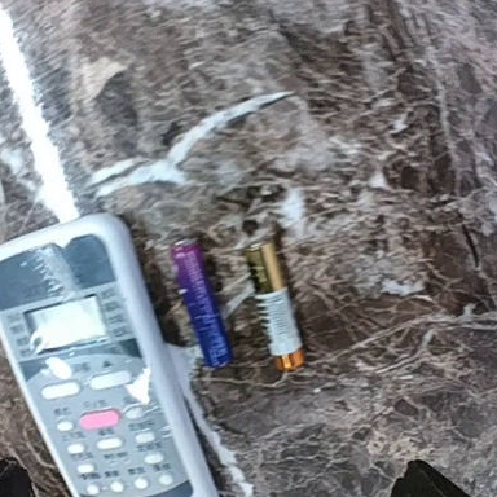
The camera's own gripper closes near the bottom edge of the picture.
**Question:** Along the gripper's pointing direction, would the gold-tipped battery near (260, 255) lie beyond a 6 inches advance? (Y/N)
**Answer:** N

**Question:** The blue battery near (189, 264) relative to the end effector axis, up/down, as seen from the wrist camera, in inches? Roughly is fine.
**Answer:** Up 1 inch

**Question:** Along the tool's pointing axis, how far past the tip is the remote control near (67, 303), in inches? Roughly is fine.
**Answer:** 2 inches

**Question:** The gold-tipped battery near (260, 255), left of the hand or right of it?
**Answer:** Right

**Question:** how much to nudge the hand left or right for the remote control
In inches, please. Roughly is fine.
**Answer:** Left 2 inches

